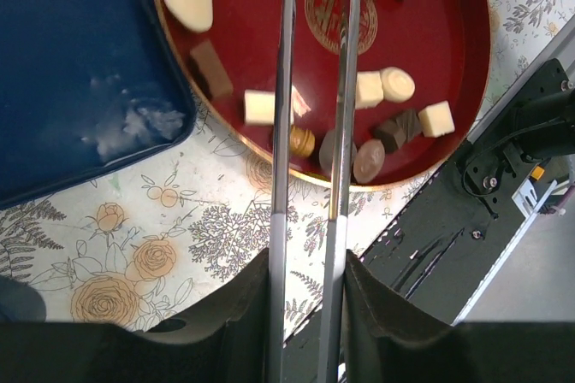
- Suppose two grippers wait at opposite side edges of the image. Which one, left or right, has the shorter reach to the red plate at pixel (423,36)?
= right
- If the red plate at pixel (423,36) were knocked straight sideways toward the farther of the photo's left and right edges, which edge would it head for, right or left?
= left
